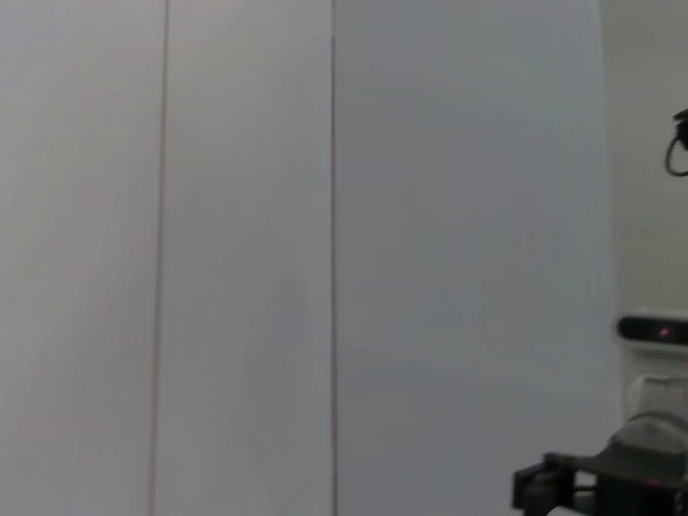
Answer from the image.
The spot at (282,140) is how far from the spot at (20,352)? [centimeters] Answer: 40.3 cm
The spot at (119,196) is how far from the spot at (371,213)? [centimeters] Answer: 38.7 cm
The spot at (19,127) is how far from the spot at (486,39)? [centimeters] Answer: 57.6 cm
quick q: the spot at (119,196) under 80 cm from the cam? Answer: yes
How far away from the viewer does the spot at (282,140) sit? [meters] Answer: 0.782 m
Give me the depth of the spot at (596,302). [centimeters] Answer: 83.5 cm
